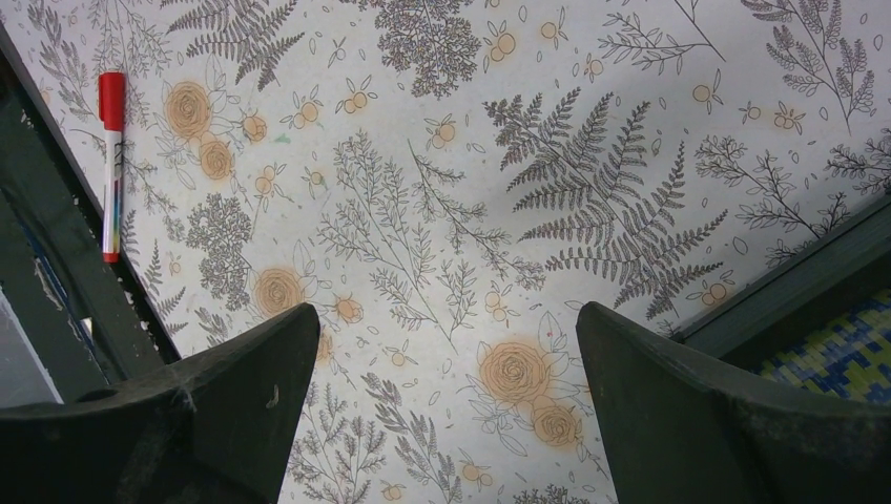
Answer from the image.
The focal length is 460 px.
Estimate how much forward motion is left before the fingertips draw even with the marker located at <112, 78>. roughly 226 millimeters
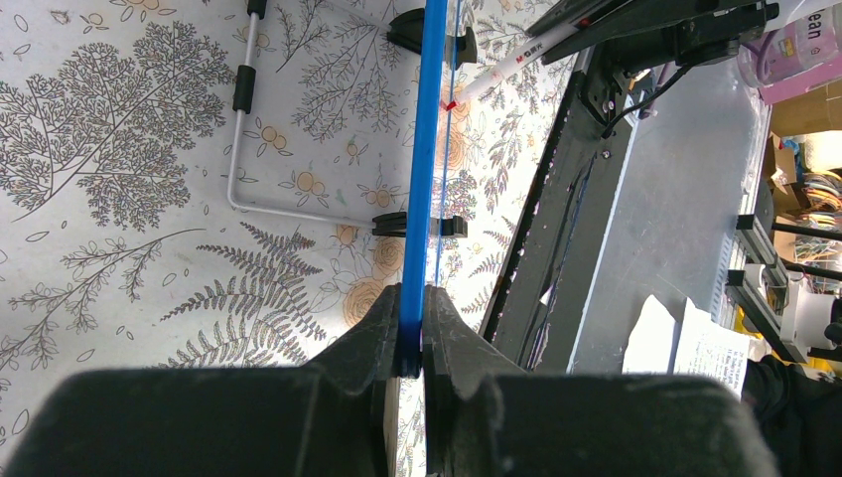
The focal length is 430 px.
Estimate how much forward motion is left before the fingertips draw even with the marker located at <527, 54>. roughly 139 millimeters
